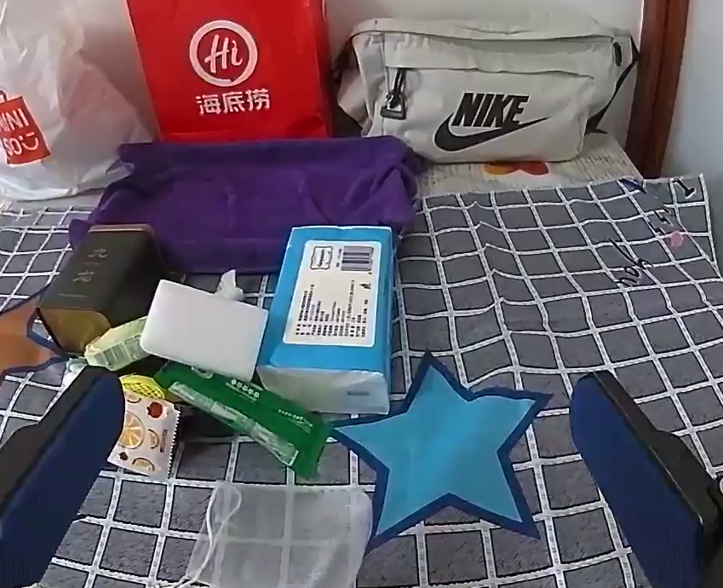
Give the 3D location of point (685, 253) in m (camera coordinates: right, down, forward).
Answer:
(0.347, -0.032, 0.484)

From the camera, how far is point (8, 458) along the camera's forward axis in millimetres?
71

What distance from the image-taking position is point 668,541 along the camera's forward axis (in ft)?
0.23

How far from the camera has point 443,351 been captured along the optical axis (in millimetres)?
426

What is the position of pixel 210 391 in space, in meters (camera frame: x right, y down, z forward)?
(-0.105, 0.070, 0.354)

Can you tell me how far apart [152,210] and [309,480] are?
0.40 meters

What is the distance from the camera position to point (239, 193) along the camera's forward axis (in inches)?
23.83

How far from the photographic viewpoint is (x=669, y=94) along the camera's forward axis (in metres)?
0.66

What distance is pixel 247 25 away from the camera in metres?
0.54

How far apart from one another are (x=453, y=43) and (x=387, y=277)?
330mm

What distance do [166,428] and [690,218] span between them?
60.0cm

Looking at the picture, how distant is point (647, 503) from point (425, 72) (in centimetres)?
58.2

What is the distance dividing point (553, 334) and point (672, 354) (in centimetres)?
11.0

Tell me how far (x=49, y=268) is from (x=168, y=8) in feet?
1.11

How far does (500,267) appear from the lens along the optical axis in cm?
48.7

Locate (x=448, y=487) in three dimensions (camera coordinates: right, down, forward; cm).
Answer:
(5.8, 13.0, 33.2)

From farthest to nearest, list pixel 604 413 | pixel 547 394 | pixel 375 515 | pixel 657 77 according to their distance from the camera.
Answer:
pixel 657 77 > pixel 547 394 > pixel 375 515 > pixel 604 413

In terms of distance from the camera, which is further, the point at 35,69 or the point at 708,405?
the point at 35,69

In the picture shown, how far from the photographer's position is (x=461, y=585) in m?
0.28

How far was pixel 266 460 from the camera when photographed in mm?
355

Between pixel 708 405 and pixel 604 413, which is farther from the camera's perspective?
pixel 708 405

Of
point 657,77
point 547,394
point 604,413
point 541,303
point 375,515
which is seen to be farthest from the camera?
point 657,77
